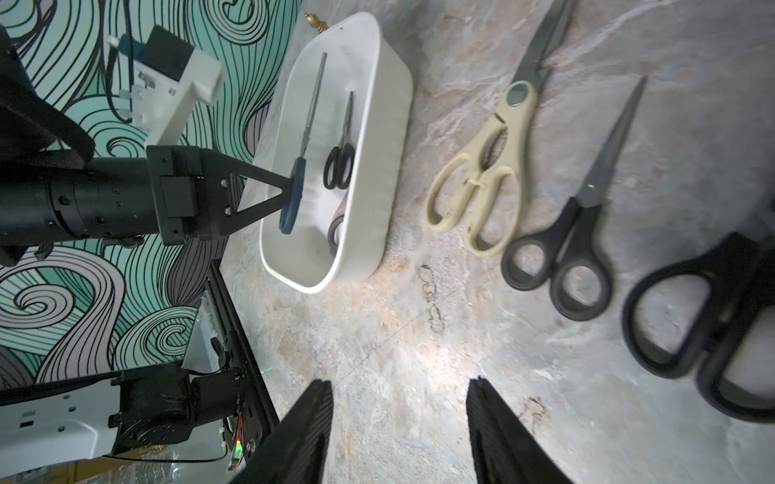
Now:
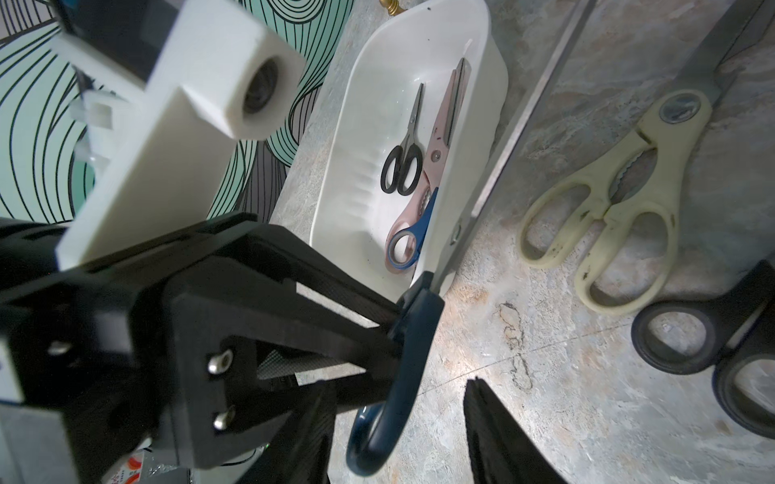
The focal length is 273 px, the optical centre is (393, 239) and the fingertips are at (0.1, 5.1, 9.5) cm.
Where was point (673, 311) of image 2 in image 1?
[526, 245]
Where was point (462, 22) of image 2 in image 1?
[367, 37]
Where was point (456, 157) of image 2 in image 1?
[365, 146]
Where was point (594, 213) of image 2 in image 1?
[472, 180]
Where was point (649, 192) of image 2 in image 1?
[504, 159]
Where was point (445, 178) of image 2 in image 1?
[357, 164]
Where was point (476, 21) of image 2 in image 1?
[374, 36]
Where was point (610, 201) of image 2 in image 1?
[481, 169]
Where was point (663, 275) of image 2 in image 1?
[516, 219]
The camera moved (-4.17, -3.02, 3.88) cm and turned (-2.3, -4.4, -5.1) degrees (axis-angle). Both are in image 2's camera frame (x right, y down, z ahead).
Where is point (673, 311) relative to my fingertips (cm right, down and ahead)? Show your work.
In image 1: (526, 245)
Lens distortion: small
Without the rotation = (526, 245) rotated by (2.3, 4.4, 5.1) degrees = (552, 247)
Shift in x = 552 - 673 = -121 px
Pixels from centre = 552 - 393 = 159 px
Depth = (focal length * move right - pixels from centre * move ahead) / shift = (273 * (-4.17) - 159 * 3.88) / (-121) = (-1138.41 - 616.92) / (-121) = -1755.33 / (-121) = 14.5 cm
Right of the camera ≈ 15.0 cm
Down from the camera ≈ 3.6 cm
From the fingertips = (right, down, depth) - fingertips = (15.0, 3.6, 14.5) - (0.1, 5.1, 9.5) = (14.9, -1.5, 5.0) cm
Between the fingers? no
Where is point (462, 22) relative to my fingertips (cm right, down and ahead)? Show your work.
In image 1: (367, 37)
Lens distortion: small
Without the rotation = (367, 37) rotated by (2.3, 4.4, 5.1) degrees = (407, 19)
Shift in x = 407 - 462 = -55 px
Pixels from centre = 407 - 393 = 14 px
Depth = (focal length * move right - pixels from centre * move ahead) / shift = (273 * (-4.17) - 14 * 3.88) / (-55) = (-1138.41 - 54.32) / (-55) = -1192.73 / (-55) = 21.7 cm
Right of the camera ≈ 5.4 cm
Down from the camera ≈ -16.2 cm
From the fingertips = (right, down, depth) - fingertips = (5.4, -16.2, 21.7) - (0.1, 5.1, 9.5) = (5.3, -21.3, 12.2) cm
Between the fingers? no
